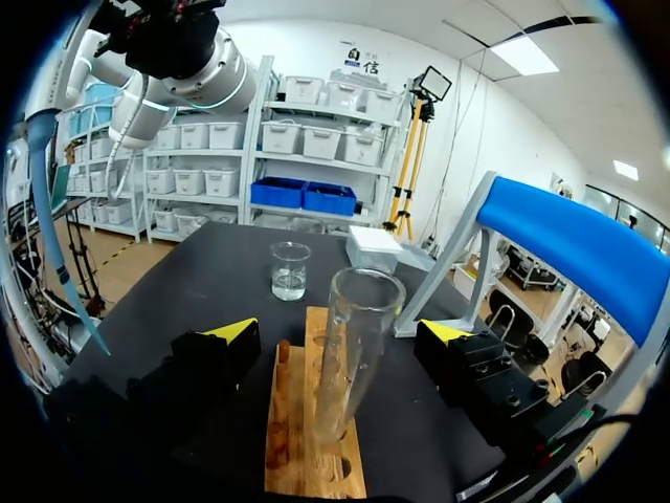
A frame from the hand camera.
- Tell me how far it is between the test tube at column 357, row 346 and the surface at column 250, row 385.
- 22 centimeters
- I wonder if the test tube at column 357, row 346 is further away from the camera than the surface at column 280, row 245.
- no
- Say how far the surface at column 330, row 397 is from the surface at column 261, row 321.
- 26 centimeters
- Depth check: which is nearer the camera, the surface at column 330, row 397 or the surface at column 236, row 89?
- the surface at column 330, row 397
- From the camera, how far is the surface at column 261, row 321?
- 30 centimeters
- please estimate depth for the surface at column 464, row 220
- 26 centimeters
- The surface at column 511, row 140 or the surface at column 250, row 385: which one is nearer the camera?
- the surface at column 250, row 385
